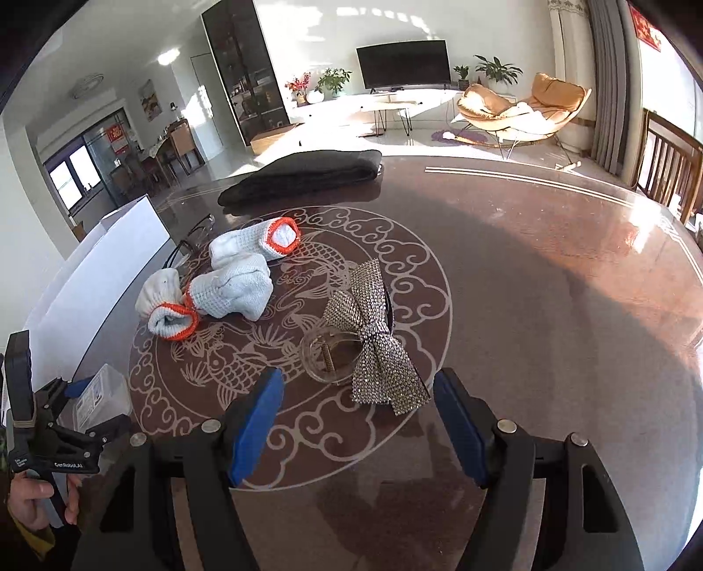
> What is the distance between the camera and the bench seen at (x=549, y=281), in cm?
19.3
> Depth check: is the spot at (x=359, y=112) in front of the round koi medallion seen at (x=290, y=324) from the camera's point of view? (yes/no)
no
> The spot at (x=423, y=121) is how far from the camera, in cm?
211.4
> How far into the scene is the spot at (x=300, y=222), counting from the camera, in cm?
32.7
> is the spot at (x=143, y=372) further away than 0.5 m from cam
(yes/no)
no
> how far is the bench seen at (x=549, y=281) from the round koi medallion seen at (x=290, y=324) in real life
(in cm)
22.9
